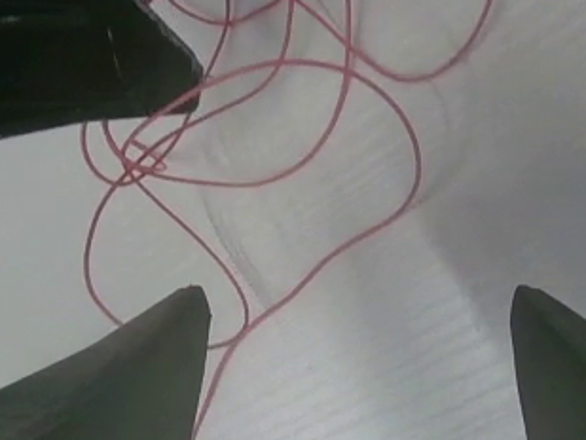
1. quick q: the surface at (x=581, y=188) under 310 mm from the cam?
(1) Yes (2) No
1
2. Report the depth value at the surface at (x=201, y=27).
(1) 224 mm (2) 451 mm
1
3. Guess how far the surface at (x=347, y=29) is from the lens.
(1) 196 mm (2) 127 mm
1
